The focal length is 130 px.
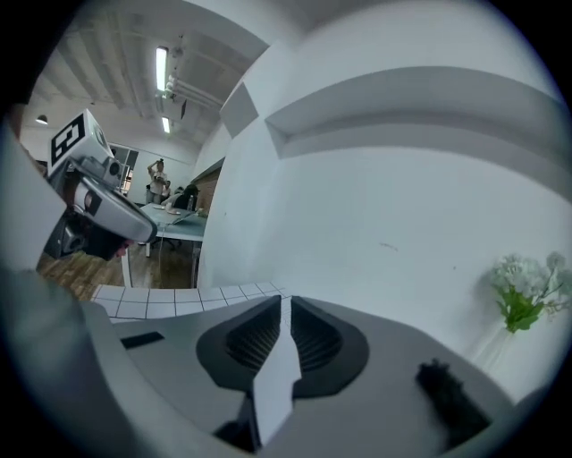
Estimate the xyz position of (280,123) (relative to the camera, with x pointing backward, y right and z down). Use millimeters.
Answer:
(-570, -32, -507)

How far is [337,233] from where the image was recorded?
404mm

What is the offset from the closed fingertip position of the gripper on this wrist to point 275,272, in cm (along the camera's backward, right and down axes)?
(-46.3, -4.0, 14.5)

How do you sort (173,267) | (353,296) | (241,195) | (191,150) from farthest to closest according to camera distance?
(191,150) > (173,267) > (241,195) > (353,296)

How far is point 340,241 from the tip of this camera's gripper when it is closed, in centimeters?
33.3

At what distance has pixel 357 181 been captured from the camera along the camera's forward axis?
37.4 centimetres

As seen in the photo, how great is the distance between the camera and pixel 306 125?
0.539 metres

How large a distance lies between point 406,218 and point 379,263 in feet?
0.437

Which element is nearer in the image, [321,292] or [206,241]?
[321,292]

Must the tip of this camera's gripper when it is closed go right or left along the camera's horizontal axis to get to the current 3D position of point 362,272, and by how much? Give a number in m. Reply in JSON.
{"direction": "right", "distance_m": 0.215}

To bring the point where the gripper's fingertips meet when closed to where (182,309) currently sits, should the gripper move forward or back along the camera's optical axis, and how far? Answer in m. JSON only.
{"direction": "forward", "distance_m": 0.135}

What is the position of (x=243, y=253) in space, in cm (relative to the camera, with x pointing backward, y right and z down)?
(-68.6, -22.7, 14.1)

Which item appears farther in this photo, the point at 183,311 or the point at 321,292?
the point at 321,292

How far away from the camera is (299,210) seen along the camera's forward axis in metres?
0.526

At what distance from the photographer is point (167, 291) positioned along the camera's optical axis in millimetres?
271

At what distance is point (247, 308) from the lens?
8.3 cm

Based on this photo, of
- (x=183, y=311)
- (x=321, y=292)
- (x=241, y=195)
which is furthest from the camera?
(x=241, y=195)

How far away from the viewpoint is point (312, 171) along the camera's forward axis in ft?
1.665

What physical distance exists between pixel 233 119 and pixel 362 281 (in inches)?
41.09

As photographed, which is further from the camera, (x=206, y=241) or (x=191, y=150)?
(x=191, y=150)

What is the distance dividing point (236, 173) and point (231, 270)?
494 mm

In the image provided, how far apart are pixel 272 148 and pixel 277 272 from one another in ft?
1.975

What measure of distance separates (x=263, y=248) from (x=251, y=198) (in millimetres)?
254

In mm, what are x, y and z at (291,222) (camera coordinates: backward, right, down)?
(-547, 21, -19)

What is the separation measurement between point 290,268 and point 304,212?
22.5cm

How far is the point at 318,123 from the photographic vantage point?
50.3 centimetres

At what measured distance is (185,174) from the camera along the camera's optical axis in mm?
4240
